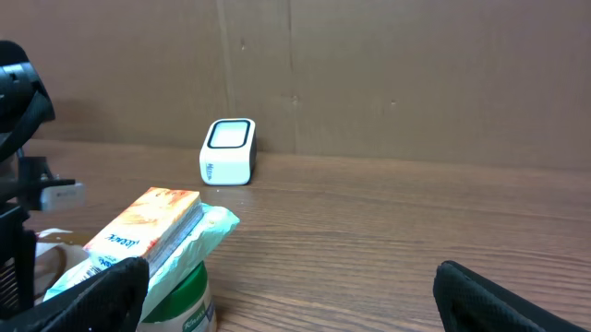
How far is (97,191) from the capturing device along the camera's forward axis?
54.0 centimetres

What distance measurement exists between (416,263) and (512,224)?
0.167 metres

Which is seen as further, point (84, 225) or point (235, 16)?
point (235, 16)

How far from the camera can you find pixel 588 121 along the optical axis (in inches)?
19.55

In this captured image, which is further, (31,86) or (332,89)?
(332,89)

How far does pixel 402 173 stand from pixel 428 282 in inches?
10.32

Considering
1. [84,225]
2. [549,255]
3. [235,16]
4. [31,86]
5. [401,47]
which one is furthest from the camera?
[235,16]

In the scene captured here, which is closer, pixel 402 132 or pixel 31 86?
pixel 31 86

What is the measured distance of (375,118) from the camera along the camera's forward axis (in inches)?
23.01

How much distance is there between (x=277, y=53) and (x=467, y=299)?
56.6 centimetres

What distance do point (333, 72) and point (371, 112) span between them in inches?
4.21

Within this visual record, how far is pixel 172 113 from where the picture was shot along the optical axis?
70.3 cm

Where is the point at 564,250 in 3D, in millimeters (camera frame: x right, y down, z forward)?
(325, 103, 355)

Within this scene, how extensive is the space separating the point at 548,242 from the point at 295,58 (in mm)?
480

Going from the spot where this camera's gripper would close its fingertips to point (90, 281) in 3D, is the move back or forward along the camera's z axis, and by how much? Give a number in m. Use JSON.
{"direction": "back", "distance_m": 0.021}

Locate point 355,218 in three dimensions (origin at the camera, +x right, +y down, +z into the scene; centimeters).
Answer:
(9.1, 7.7, 43.4)

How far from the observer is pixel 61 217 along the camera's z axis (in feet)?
1.535

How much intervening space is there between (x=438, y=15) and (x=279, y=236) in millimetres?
436

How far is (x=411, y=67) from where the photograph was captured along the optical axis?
0.531m

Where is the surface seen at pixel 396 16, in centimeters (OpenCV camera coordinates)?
(17.5, -25.1, 50.3)

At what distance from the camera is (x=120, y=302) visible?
0.082 m

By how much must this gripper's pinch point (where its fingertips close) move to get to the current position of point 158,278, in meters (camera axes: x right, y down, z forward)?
(-0.092, 0.043, 0.110)

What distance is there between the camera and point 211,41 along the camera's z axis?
60.3 centimetres

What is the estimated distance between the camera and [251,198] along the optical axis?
1.627 feet

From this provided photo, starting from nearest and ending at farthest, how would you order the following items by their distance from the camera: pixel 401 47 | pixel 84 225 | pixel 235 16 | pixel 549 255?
pixel 549 255, pixel 84 225, pixel 401 47, pixel 235 16

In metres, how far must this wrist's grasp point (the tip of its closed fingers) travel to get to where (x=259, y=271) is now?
0.269

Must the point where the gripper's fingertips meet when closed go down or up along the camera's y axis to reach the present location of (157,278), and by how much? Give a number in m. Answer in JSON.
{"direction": "down", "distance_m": 0.043}
